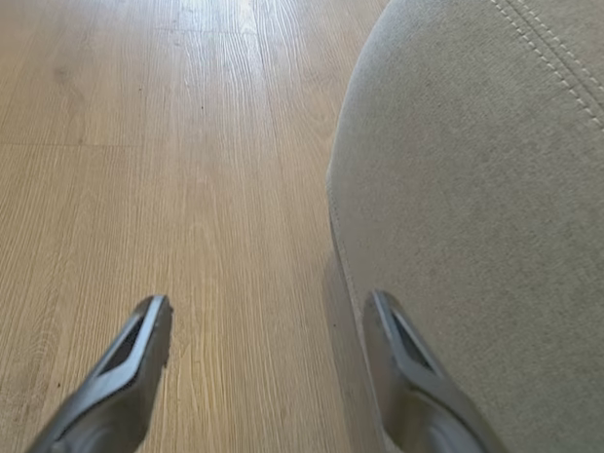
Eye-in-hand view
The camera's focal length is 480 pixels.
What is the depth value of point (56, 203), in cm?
53.5 centimetres.
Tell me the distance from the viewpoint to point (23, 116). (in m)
0.618 metres.
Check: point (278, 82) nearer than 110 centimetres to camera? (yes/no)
Yes.
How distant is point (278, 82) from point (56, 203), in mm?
377 millimetres.
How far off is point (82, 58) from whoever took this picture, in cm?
71.8 centimetres.
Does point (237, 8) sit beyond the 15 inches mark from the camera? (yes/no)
Yes.
